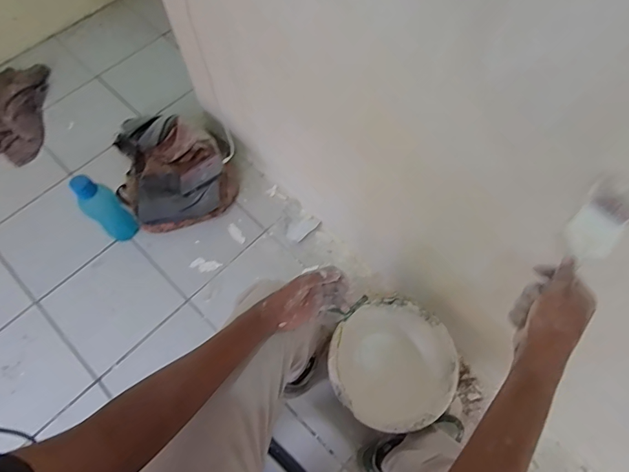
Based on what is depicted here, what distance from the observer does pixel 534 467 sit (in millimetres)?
1019

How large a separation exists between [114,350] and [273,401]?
0.734m

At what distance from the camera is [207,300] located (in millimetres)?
1241

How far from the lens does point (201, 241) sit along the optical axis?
1298 millimetres

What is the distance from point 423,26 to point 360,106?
0.248 meters

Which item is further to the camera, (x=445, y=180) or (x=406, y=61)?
(x=445, y=180)

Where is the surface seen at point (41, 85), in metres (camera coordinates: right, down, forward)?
(-1.042, -0.576, 1.602)

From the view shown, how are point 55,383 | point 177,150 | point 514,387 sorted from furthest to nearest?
point 177,150
point 55,383
point 514,387

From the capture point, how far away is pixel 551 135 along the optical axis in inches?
41.98

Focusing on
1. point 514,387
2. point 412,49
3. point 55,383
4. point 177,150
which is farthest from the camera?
point 177,150

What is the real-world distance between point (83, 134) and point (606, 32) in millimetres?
1623

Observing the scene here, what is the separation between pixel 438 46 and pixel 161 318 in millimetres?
1062

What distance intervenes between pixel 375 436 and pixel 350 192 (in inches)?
26.87

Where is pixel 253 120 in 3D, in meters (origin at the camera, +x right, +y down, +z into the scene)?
(-0.166, -0.318, 1.140)

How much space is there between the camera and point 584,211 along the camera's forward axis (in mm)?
469

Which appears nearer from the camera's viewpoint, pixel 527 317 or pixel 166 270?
pixel 527 317

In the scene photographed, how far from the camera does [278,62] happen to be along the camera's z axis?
101.4cm

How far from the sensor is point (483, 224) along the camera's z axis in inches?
46.31

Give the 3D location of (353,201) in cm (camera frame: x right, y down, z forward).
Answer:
(12.3, -10.7, 126.9)

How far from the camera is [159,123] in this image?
1.364 meters

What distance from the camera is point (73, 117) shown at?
5.073ft

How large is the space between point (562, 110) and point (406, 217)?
0.487 metres

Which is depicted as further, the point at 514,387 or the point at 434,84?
the point at 434,84
